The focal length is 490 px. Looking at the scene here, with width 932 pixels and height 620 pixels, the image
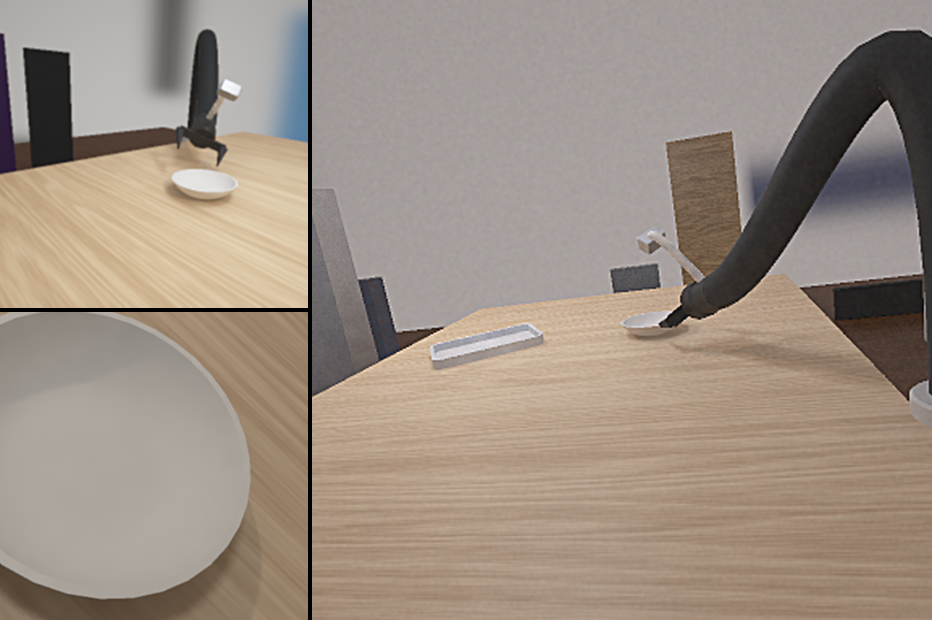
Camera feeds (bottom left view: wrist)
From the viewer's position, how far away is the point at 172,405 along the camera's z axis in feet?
0.680

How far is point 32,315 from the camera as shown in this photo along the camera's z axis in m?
0.184

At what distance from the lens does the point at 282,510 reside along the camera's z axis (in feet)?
0.715

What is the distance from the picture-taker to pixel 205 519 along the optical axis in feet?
0.596

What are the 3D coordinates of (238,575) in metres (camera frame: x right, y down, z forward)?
(0.034, 0.043, 0.195)

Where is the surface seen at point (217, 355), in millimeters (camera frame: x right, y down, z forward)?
(32, -55, 248)

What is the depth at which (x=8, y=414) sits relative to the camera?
184mm

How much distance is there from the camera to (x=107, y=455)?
193 mm

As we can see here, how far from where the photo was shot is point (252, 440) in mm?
231

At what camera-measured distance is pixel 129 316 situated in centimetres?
23.9

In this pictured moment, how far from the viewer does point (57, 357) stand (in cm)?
19.7
